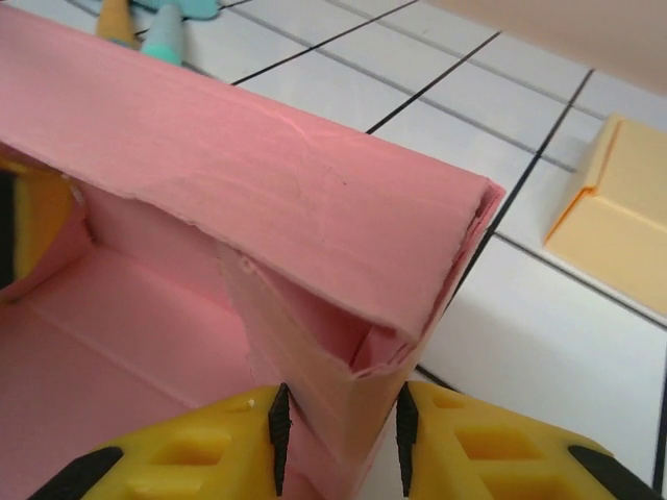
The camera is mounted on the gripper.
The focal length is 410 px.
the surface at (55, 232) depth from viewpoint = 14.8 cm
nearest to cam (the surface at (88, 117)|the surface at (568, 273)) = the surface at (88, 117)
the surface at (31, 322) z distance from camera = 15.1 cm
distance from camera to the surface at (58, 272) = 16.5 cm
